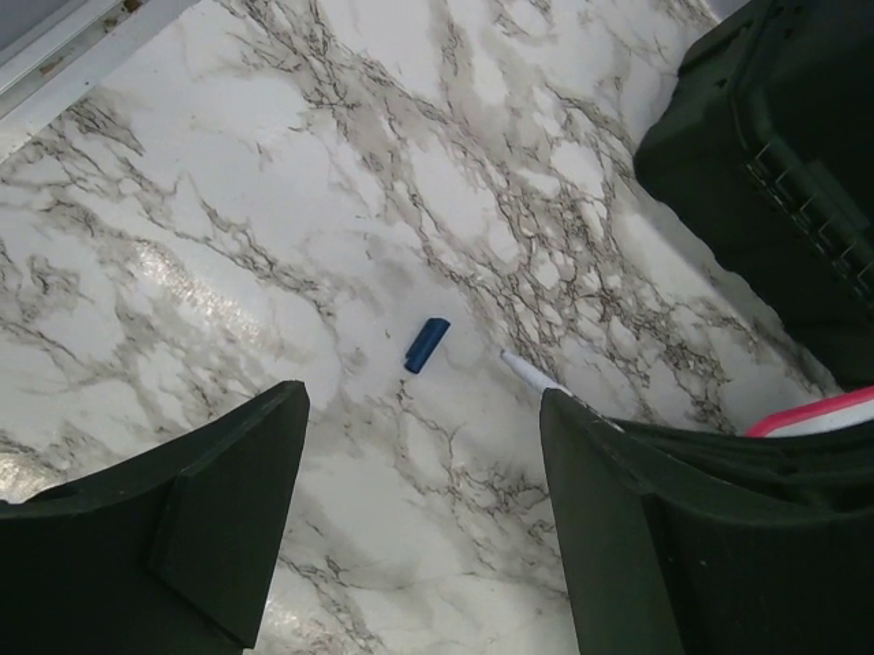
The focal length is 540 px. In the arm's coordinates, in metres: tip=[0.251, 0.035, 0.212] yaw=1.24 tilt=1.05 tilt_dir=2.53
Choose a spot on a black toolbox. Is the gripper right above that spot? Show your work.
Black toolbox: at (765, 164)
Where the gripper would land: (289, 398)
Gap right in the picture ≈ 0.292 m
Gap up in the picture ≈ 0.159 m
Picture right, in the arm's axes = (cos(yaw), sin(yaw)) = (cos(1.24), sin(1.24)) = (0.325, 0.946)
Picture up, in the arm's axes = (-sin(yaw), cos(yaw)) = (-0.946, 0.325)
Move = gap right × picture right + gap up × picture up = 0.292 × (0.325, 0.946) + 0.159 × (-0.946, 0.325) = (-0.056, 0.328) m
Goal = tip + move = (0.251, 0.035) + (-0.056, 0.328) = (0.195, 0.363) m
Length of the move = √((-0.056)² + 0.328²) = 0.333 m
Lined up (within 0.02 m)? 0.333 ≥ 0.02, so no
